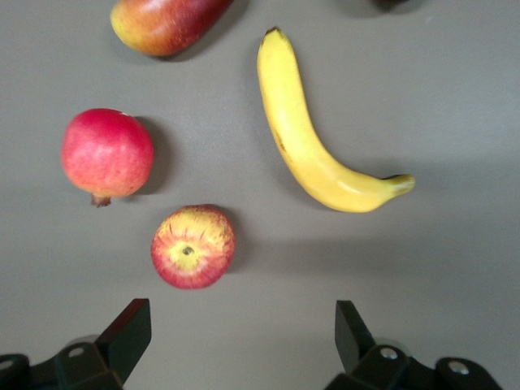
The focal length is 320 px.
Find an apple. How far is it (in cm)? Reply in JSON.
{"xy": [192, 249], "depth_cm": 26.6}
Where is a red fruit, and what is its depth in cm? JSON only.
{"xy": [107, 148], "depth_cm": 25.2}
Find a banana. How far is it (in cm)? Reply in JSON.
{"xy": [342, 188], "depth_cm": 27.3}
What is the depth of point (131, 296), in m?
0.344
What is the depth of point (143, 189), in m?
0.326
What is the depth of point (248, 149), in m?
0.312
